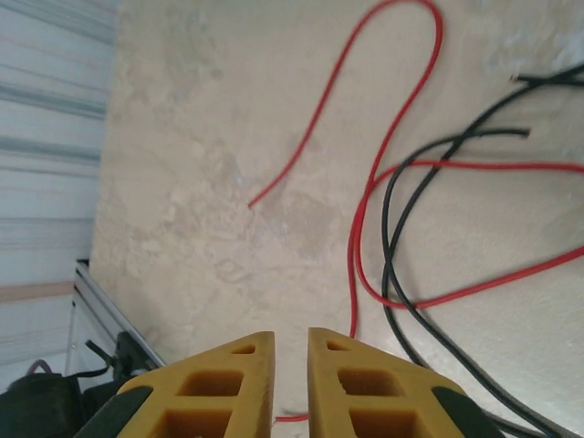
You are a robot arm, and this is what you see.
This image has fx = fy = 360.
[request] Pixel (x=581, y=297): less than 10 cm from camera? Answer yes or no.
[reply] No.
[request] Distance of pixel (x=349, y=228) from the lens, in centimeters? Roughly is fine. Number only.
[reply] 22
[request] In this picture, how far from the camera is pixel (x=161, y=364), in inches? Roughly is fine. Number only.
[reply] 15
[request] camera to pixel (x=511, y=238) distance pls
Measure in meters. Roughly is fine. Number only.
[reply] 0.16
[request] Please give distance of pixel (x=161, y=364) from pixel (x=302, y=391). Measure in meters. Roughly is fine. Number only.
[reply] 0.21
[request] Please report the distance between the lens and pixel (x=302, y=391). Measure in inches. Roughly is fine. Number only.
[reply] 10
